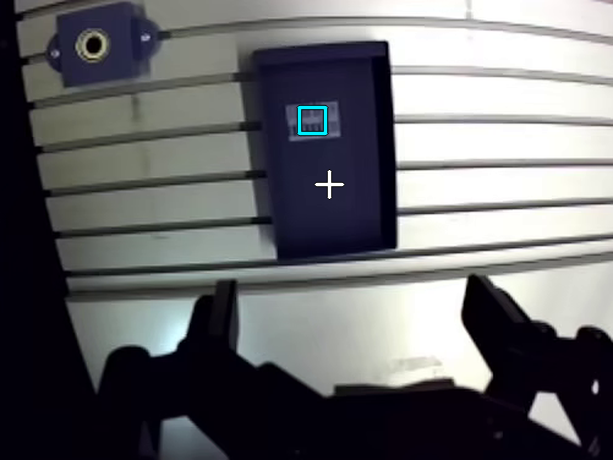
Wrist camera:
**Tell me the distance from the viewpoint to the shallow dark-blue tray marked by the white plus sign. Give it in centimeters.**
47.1

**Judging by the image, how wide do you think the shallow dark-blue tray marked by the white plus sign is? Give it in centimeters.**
12.6

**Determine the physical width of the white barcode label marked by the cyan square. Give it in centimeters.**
3.6

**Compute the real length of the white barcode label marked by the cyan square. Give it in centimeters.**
5.1

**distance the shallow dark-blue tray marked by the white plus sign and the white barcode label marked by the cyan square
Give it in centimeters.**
6.7

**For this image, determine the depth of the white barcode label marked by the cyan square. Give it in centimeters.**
44.7

